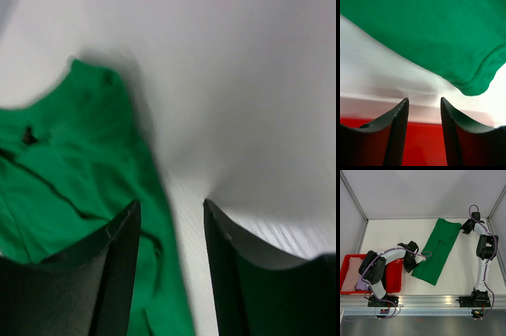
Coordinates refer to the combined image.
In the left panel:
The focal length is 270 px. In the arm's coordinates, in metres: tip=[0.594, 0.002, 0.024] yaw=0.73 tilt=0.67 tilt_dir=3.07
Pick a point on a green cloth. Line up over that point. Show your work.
Green cloth: at (57, 169)
Spot straight below the gripper: (188, 190)
Gap right in the image: about -0.102 m
Gap up in the image: about -0.001 m
Image right, in the arm's axes = (cos(yaw), sin(yaw)) = (cos(0.73), sin(0.73)) = (0.745, 0.667)
Image up, in the arm's axes = (-sin(yaw), cos(yaw)) = (-0.667, 0.745)
Move = gap right * image right + gap up * image up = -0.102 * (0.745, 0.667) + (-0.001) * (-0.667, 0.745) = (-0.075, -0.069) m
Target = tip + move = (0.594, 0.002) + (-0.075, -0.069) = (0.519, -0.067) m
Distance to move = sqrt((-0.075)^2 + (-0.069)^2) = 0.102 m
Lined up to begin with (within 0.02 m)? 0.102 >= 0.02, so no
